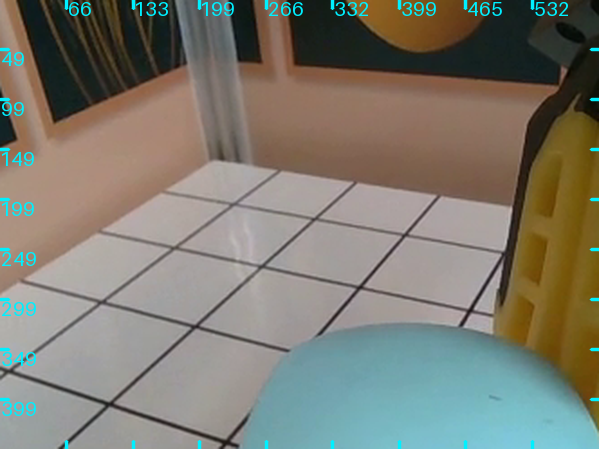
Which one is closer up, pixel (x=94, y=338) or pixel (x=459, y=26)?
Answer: pixel (x=94, y=338)
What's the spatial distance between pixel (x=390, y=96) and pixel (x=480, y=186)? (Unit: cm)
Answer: approximately 14.3 centimetres
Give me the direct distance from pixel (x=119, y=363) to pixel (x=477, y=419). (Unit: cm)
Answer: approximately 51.9 centimetres
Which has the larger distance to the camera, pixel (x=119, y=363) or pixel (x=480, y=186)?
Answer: pixel (x=480, y=186)
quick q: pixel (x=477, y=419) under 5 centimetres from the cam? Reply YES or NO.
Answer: NO
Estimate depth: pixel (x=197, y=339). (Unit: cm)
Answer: approximately 57.4 centimetres
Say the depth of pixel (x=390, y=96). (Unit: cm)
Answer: approximately 80.9 centimetres
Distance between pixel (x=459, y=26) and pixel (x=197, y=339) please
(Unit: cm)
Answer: approximately 41.7 centimetres
